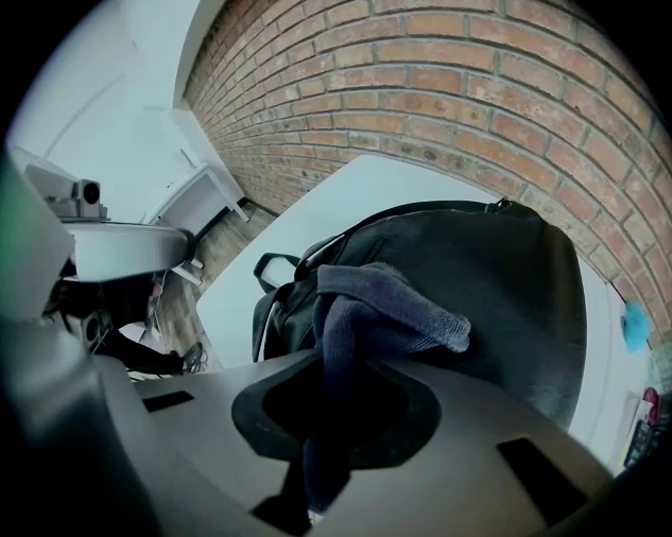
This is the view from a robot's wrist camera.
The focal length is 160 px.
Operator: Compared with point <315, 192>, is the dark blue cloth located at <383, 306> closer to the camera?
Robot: yes
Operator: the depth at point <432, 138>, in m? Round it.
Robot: approx. 0.28 meters
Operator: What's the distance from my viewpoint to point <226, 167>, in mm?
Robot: approx. 1446 millimeters
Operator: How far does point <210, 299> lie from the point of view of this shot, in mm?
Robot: approx. 269 millimeters
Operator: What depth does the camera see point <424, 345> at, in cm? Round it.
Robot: approx. 9 centimeters
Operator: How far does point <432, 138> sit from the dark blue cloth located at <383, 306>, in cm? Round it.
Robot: approx. 42 centimeters
